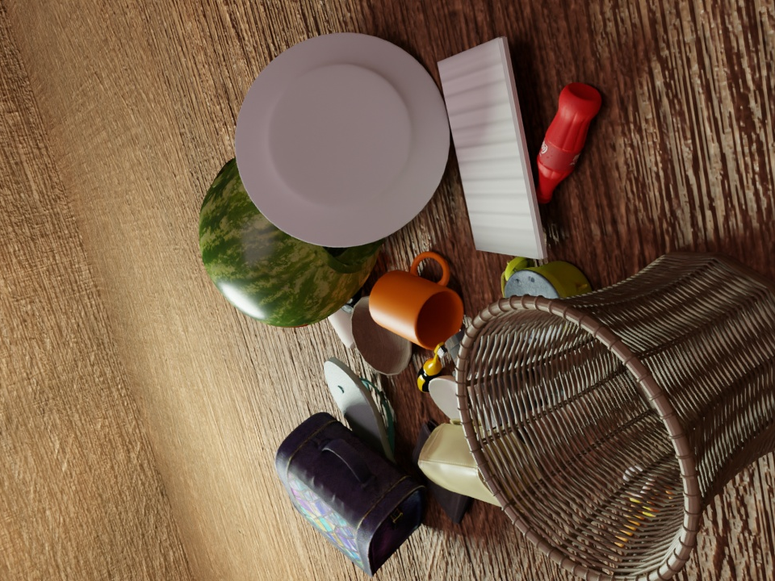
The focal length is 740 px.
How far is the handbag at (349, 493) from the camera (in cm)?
112.0
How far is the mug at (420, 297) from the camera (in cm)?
92.0
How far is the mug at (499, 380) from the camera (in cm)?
80.6
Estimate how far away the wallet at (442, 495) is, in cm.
104.4
